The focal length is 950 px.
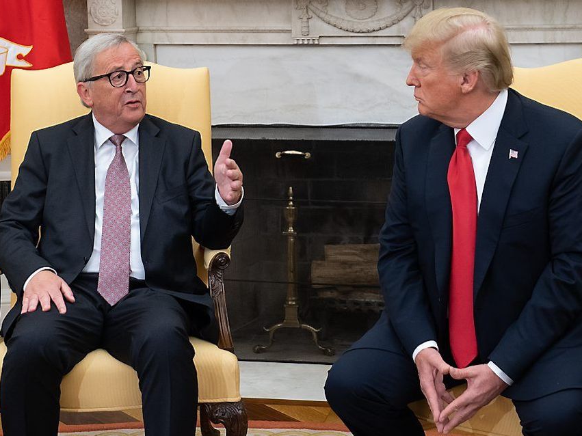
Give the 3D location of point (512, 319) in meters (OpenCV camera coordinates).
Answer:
(0.49, 0.22, 2.09)

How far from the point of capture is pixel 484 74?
2067 mm

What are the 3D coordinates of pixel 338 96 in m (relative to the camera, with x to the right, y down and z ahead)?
(0.20, -0.51, 3.92)

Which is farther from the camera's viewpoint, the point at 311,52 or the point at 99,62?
the point at 311,52

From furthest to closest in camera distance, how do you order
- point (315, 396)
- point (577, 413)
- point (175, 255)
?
point (315, 396) → point (175, 255) → point (577, 413)

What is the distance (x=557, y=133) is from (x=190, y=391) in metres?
1.02

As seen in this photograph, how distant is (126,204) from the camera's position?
2550mm

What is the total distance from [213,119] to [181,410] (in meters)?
1.98

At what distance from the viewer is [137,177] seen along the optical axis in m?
2.61

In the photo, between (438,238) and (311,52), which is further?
(311,52)

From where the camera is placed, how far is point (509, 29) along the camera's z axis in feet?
12.3

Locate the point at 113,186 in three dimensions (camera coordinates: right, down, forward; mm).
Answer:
(-481, -86, 2564)

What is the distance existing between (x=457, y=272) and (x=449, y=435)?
2.83 ft

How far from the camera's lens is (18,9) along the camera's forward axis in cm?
351

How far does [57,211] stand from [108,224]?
0.51ft

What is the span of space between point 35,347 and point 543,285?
117 centimetres

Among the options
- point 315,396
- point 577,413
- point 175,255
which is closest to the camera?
point 577,413

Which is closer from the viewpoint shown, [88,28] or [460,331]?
[460,331]

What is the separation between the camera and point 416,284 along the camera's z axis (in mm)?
2205

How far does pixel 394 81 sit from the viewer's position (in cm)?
387

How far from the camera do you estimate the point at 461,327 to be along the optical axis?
6.94 feet

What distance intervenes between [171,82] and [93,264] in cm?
66

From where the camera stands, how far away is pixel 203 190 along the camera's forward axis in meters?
2.60
